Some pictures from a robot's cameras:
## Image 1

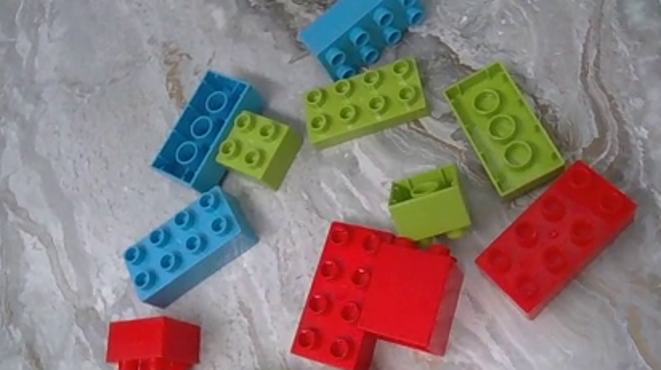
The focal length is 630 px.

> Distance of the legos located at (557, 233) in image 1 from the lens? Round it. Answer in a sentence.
The camera's distance to the legos located at (557, 233) in image 1 comes out to 26cm.
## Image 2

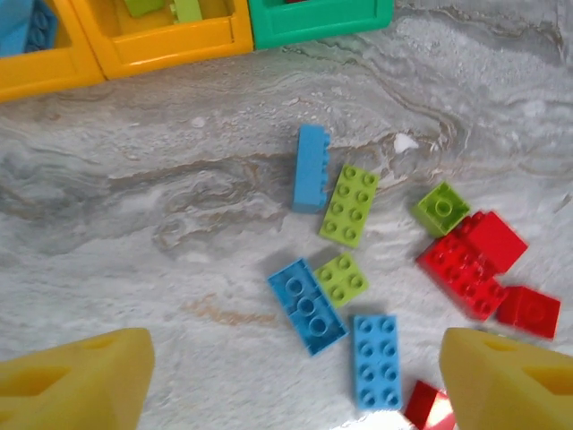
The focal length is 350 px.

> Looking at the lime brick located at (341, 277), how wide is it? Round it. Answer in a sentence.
The real-world width of the lime brick located at (341, 277) is close to 3cm.
